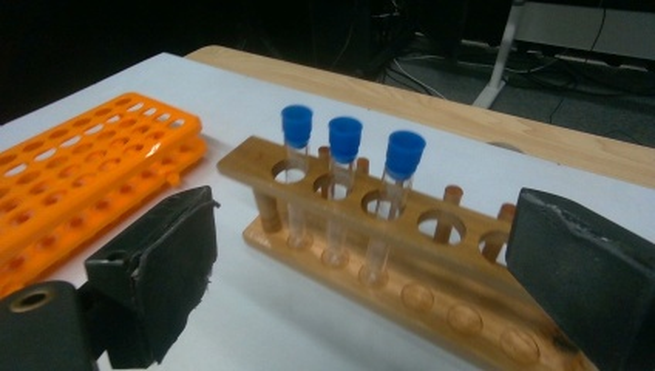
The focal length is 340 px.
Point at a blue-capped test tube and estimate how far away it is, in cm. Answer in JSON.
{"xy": [405, 147], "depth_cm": 14.5}
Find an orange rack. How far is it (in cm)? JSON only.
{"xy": [82, 172], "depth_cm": 27.1}
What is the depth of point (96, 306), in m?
0.059
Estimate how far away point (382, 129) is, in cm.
36.9
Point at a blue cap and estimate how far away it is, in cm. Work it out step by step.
Position in the image: (345, 125)
Edge pixels: (346, 118), (346, 163)
Apparent size = 163 - 118 = 45 px
Real size ≈ 2.2 cm
Distance from the camera = focal length * real size / apparent size = 340 * 2.2 / 45 = 16.6 cm
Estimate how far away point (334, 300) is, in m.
0.229
